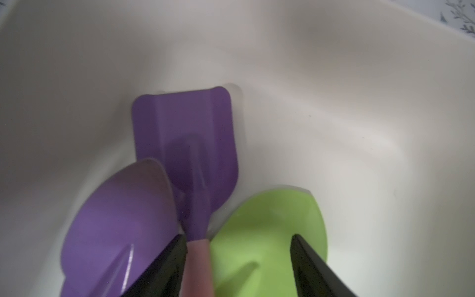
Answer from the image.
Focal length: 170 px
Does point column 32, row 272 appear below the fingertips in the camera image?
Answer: Yes.
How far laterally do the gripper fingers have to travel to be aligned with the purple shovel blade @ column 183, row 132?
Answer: I'd say 4.1 cm left.
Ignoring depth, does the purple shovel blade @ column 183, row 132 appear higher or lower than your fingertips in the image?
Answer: In the image, the purple shovel blade @ column 183, row 132 appears higher than the fingertips.
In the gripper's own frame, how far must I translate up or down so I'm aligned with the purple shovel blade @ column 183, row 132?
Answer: It's 4.0 cm up.
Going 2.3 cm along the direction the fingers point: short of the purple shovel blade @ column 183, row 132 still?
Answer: Yes
